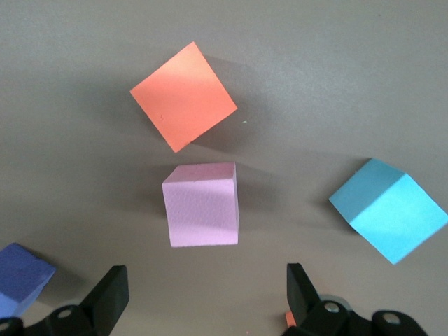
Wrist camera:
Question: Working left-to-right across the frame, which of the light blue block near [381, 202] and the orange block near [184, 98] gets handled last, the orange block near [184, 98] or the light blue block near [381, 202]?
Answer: The light blue block.

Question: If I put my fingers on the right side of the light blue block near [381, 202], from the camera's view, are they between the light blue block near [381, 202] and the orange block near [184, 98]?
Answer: No.

